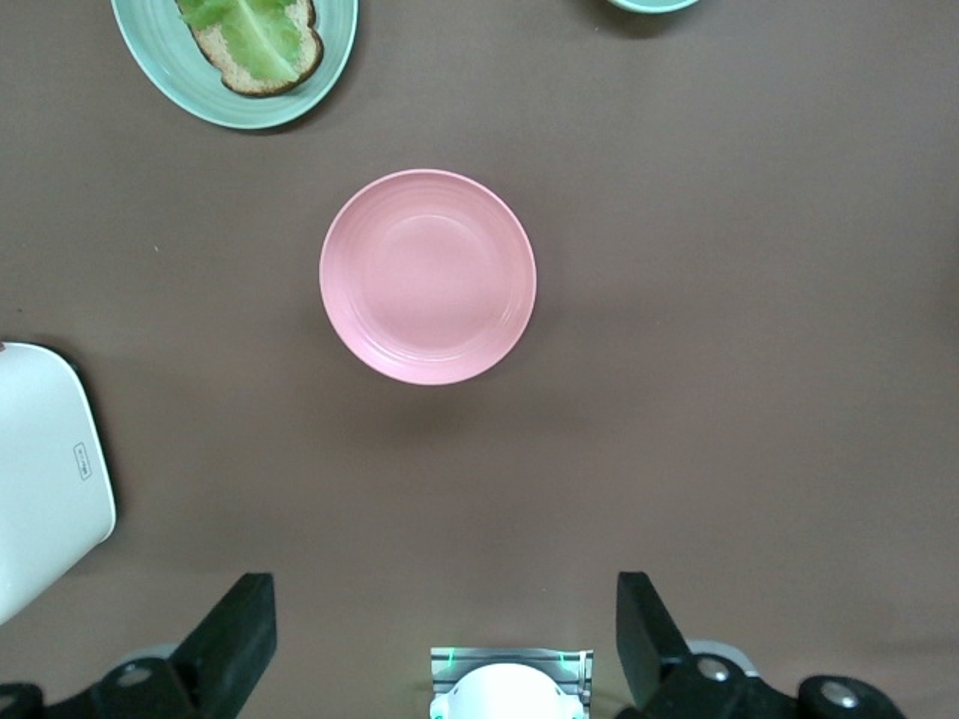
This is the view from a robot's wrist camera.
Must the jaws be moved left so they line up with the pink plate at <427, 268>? yes
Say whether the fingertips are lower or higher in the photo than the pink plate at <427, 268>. lower
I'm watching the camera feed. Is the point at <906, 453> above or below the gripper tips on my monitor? above
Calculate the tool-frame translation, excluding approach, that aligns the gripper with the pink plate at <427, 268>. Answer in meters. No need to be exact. 0.04 m to the left / 0.12 m up
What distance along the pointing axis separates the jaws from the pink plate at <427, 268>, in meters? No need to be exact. approximately 0.40 m
